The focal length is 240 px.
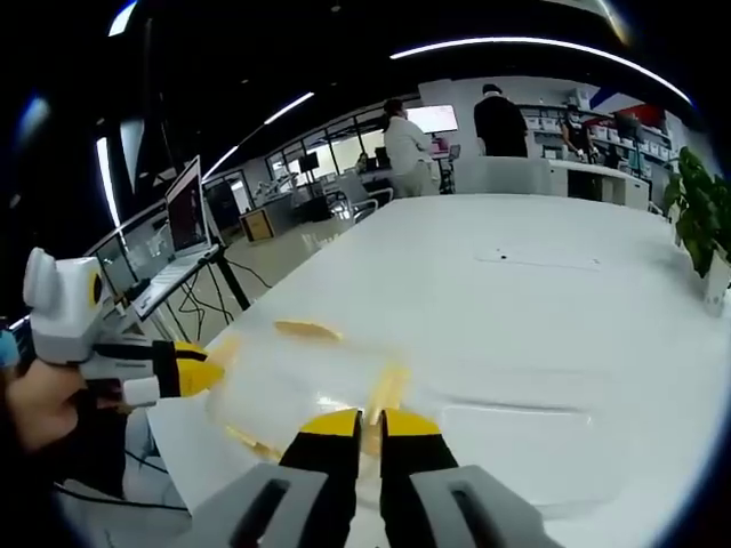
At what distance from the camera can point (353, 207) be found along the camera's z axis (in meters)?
2.18

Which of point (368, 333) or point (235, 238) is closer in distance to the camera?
point (368, 333)

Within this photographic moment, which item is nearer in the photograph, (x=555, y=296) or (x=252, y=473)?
(x=252, y=473)

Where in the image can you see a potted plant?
[703,212]

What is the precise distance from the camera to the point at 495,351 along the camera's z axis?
24.4 cm

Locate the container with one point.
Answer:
(298, 388)

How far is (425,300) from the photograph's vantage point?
363 millimetres

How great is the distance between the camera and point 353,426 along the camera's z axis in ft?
0.30

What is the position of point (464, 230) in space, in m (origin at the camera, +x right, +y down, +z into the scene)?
(0.246, -0.162, 0.568)

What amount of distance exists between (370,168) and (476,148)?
183.7 centimetres

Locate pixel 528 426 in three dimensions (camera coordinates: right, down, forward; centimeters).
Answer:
(14.5, 12.1, 15.7)

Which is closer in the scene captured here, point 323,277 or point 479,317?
point 479,317

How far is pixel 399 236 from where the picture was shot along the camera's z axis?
633mm

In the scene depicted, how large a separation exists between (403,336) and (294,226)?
4.65 m

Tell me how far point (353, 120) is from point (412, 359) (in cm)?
505.4

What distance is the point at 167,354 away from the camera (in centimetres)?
16.2

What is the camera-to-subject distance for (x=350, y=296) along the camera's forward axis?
0.43 metres

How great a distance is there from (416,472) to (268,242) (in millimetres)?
4451

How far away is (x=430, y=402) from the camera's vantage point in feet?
0.71
